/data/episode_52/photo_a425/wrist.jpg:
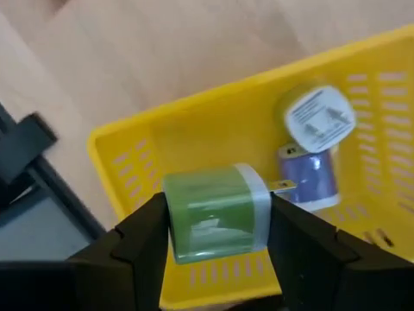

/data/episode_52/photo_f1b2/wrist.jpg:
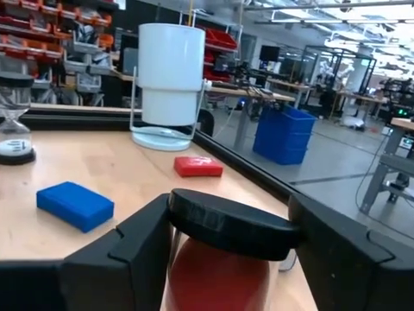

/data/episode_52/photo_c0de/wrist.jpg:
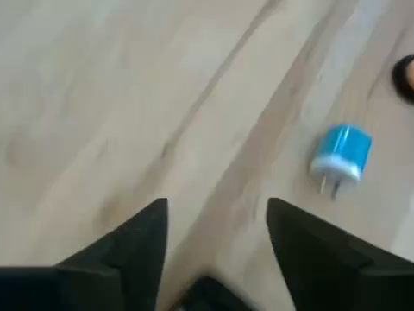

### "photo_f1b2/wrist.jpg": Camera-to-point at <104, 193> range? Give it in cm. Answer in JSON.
{"estimate_cm": 30.0}

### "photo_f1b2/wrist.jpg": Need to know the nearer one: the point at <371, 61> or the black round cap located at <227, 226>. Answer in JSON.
{"estimate": "black round cap located at <227, 226>"}

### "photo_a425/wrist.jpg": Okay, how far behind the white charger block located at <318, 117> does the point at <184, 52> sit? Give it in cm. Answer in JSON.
{"estimate_cm": 2.4}

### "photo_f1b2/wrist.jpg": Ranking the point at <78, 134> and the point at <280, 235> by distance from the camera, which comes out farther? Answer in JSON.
{"estimate": "point at <78, 134>"}

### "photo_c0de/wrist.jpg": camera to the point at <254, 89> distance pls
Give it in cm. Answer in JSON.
{"estimate_cm": 22.2}

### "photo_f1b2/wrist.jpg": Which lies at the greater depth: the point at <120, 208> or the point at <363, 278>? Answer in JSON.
{"estimate": "point at <120, 208>"}

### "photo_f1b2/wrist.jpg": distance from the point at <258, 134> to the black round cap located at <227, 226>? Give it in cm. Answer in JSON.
{"estimate_cm": 325.5}

